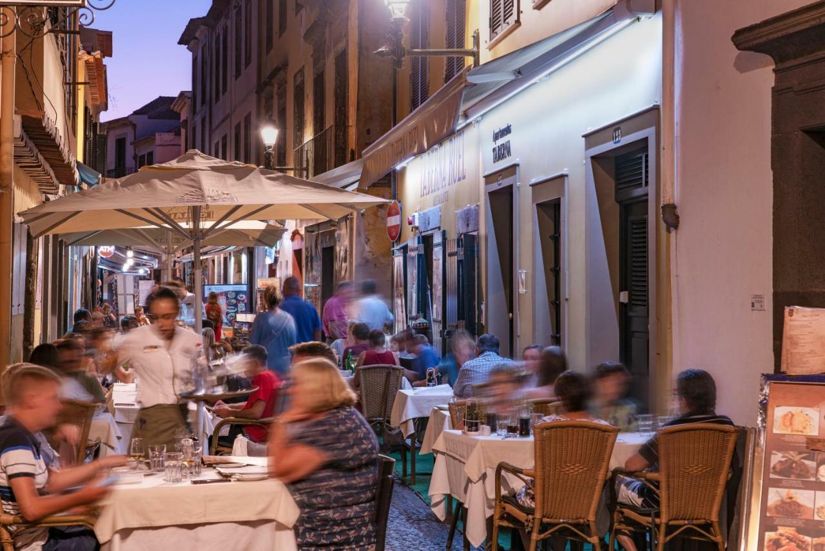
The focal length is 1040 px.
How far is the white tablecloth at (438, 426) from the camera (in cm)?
853.1
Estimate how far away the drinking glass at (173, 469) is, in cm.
527.3
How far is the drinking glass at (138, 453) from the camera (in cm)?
578.1
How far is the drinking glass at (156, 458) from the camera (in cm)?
553.1
